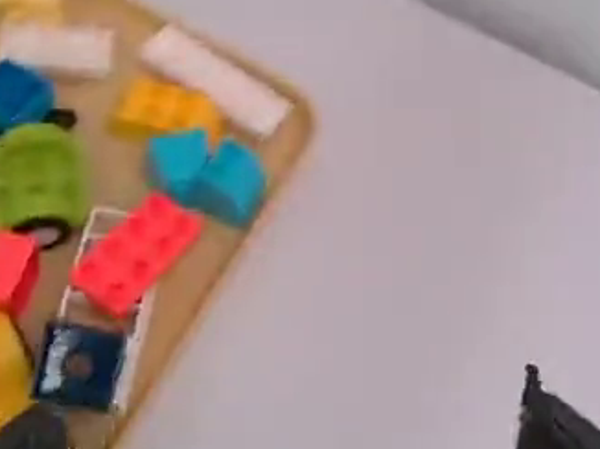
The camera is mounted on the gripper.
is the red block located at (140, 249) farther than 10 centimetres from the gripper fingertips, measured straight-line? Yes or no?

yes

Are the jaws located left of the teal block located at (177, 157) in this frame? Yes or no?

no

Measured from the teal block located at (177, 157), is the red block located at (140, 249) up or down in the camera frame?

down

